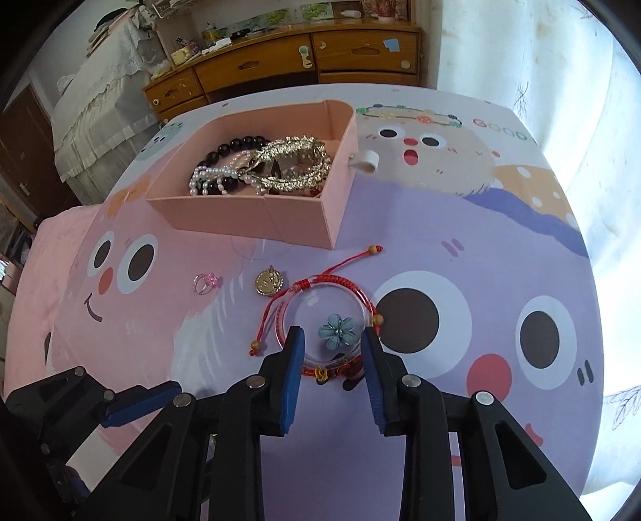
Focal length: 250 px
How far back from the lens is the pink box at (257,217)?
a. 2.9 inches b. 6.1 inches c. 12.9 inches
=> b
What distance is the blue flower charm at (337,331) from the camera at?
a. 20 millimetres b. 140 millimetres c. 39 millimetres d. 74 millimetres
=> b
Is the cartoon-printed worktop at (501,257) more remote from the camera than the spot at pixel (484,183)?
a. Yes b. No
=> b
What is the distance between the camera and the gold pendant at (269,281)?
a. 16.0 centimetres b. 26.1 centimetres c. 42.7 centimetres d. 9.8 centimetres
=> a
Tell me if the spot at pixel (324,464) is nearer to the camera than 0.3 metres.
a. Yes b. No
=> a
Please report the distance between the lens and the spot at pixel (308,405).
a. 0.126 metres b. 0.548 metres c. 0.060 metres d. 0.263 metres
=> a
